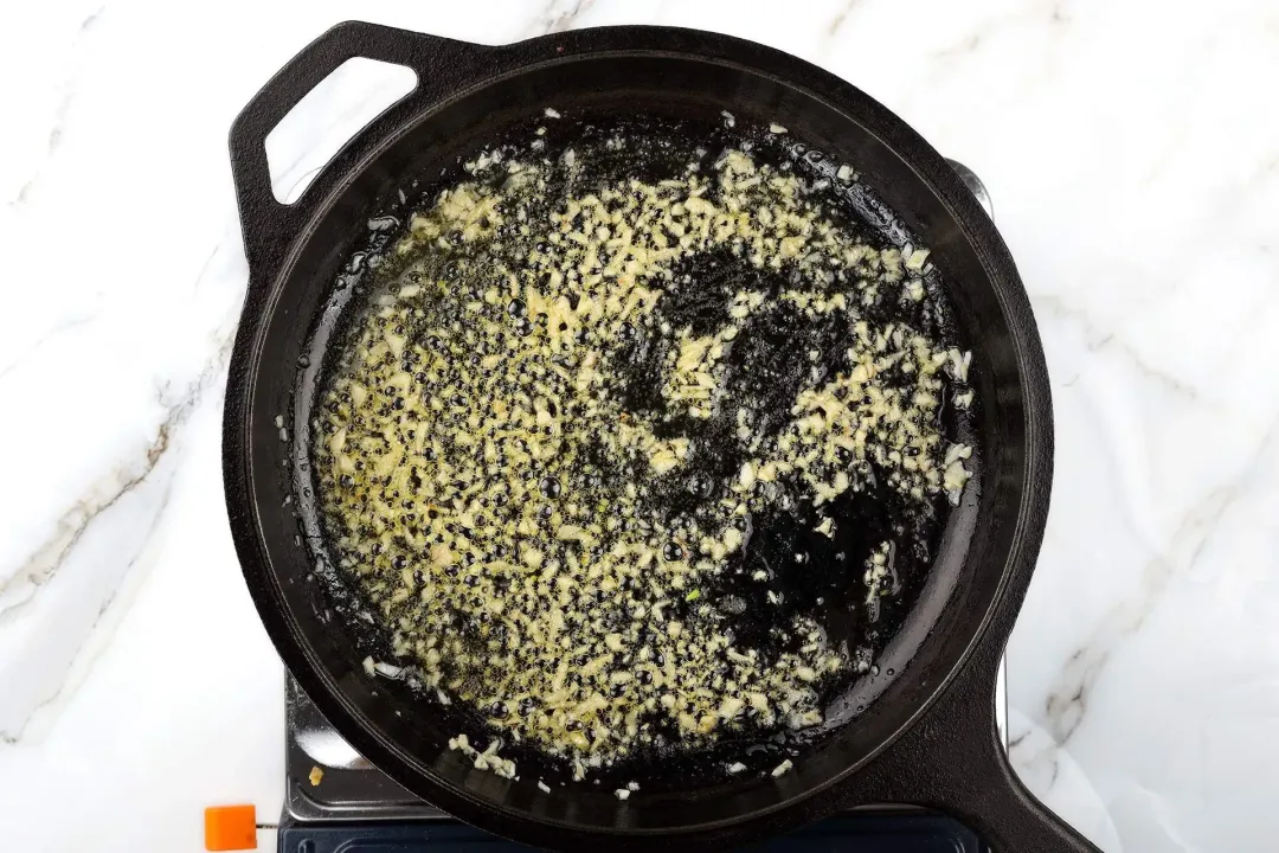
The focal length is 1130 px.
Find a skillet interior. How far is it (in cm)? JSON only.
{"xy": [942, 588], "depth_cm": 44.1}
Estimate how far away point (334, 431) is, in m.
0.43
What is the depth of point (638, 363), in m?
0.42
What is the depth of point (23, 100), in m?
0.45
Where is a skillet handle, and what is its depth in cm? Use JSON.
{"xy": [303, 77], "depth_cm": 37.0}
